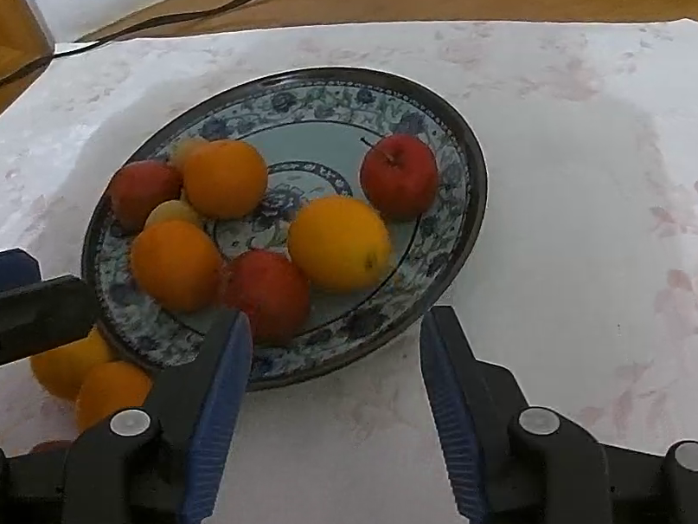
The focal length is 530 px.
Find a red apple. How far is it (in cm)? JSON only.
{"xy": [397, 171], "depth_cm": 19.2}
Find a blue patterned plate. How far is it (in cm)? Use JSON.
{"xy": [310, 120], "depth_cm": 26.7}
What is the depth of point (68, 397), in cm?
17.1
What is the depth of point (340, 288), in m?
0.17
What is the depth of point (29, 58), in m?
0.47
